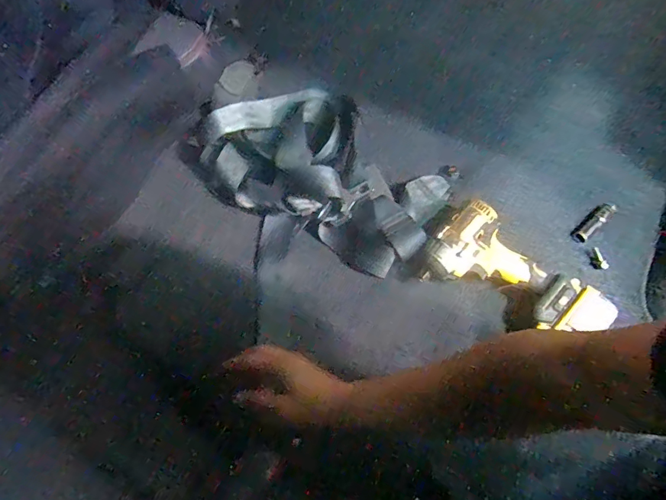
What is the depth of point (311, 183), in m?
0.640
